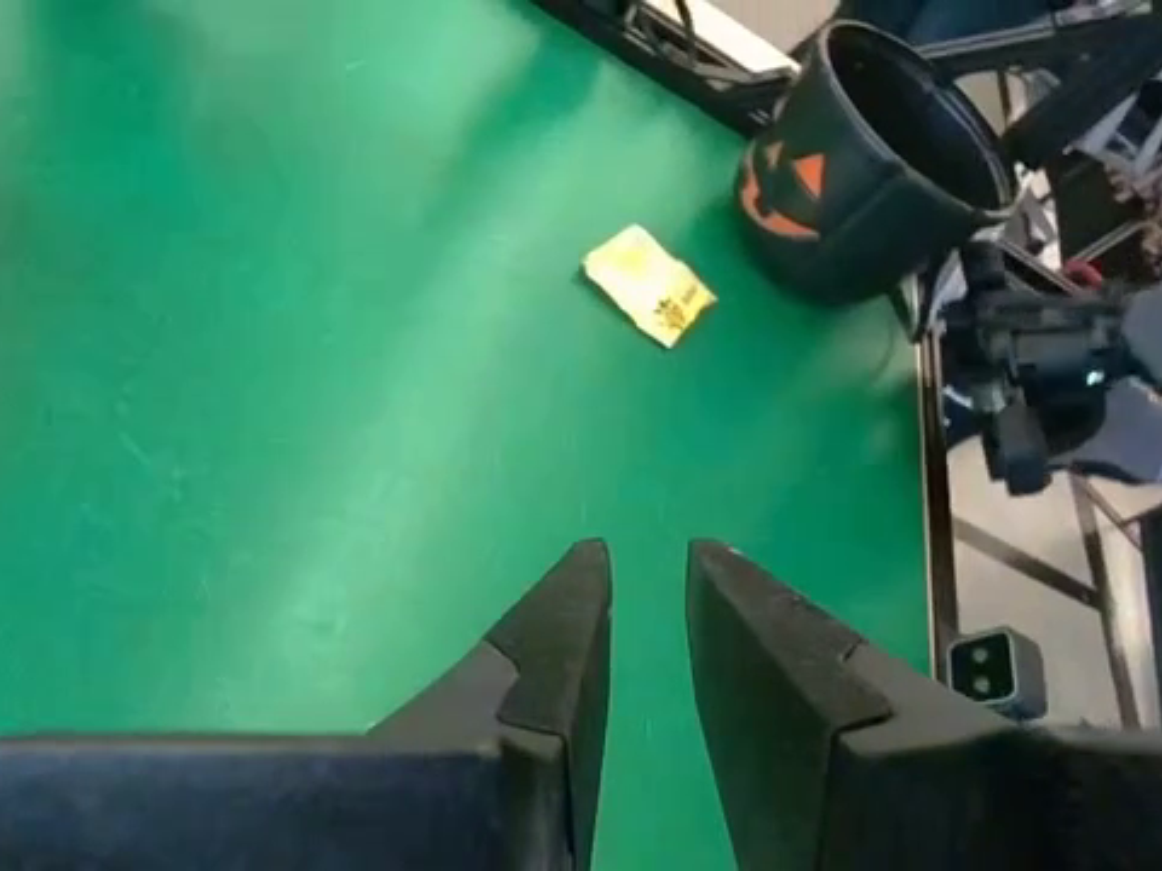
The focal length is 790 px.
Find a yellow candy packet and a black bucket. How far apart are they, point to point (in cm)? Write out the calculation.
Yellow candy packet: at (645, 279), depth ≈ 52.0 cm
Black bucket: at (877, 177), depth ≈ 48.4 cm
Gap across the image ≈ 15.2 cm
Depth gap = 52.0 - 48.4 = 3.6 cm
Straight-line distance = sqrt(gap across the image^2 + depth gap^2) = sqrt(15.2^2 + 3.6^2) = 15.6 cm
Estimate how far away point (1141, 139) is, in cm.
232.7
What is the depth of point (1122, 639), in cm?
198.5
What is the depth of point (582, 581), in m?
0.089
